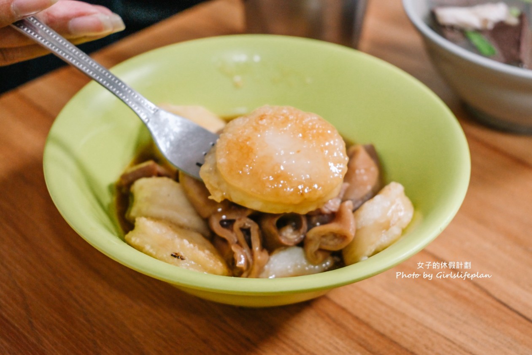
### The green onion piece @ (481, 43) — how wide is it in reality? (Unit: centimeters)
0.7 centimeters

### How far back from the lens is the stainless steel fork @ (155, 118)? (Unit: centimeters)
22.6 centimeters

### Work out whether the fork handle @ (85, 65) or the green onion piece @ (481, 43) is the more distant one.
the green onion piece

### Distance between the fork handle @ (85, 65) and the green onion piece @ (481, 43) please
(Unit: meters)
0.178 meters

